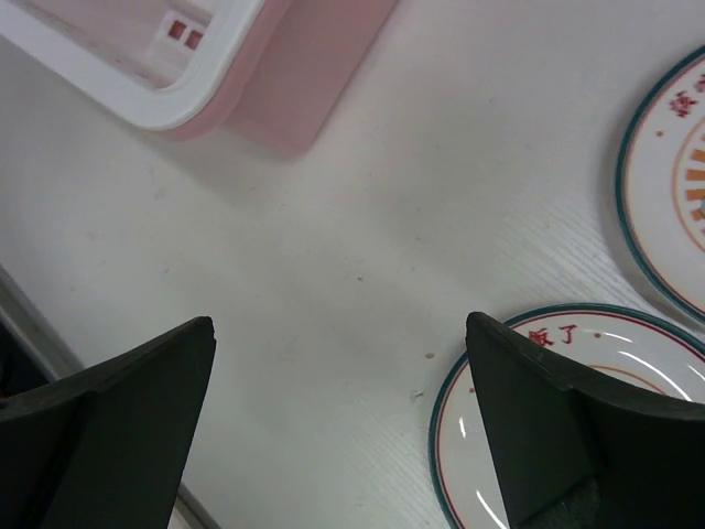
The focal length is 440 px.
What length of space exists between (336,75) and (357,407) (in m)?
0.22

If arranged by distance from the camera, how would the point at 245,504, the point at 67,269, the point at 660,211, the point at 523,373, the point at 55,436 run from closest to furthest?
the point at 55,436 → the point at 523,373 → the point at 660,211 → the point at 245,504 → the point at 67,269

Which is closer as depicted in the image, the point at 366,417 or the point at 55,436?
the point at 55,436

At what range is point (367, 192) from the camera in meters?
0.31

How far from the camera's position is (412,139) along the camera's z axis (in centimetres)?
30.1

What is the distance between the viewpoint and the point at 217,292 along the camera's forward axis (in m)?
0.34

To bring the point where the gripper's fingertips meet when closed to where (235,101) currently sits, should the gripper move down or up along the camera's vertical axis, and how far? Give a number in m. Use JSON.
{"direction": "up", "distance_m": 0.092}

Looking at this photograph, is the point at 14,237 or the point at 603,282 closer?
the point at 603,282

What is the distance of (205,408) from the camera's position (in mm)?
337

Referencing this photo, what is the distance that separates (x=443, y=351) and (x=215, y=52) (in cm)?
21.4

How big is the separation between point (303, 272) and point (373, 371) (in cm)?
8.7

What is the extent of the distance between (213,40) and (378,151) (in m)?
0.15

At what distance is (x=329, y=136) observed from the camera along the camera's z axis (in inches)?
12.55

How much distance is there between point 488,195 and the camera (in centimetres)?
28.4

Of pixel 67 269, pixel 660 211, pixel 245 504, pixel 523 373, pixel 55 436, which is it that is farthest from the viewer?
pixel 67 269

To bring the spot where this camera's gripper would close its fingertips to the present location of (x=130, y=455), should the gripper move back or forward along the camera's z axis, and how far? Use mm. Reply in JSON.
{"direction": "back", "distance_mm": 56}

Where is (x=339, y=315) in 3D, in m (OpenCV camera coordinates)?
(-0.010, 0.034, 0.309)

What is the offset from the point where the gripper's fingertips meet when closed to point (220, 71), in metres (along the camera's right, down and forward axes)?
(-0.049, -0.099, 0.026)

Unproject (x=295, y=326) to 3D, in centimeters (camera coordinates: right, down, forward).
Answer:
(-4.3, 4.3, 31.8)

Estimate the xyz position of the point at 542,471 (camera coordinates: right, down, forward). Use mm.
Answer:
(39, 42, 89)

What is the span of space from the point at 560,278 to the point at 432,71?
16.3 centimetres

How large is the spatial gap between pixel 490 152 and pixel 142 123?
8.14 inches

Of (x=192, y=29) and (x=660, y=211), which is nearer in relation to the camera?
(x=660, y=211)

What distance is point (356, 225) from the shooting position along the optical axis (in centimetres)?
30.9

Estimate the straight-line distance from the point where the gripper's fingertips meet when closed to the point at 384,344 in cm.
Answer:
15.5

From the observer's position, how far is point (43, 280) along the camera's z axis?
39.5 cm

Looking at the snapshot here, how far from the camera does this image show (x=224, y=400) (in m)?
0.33
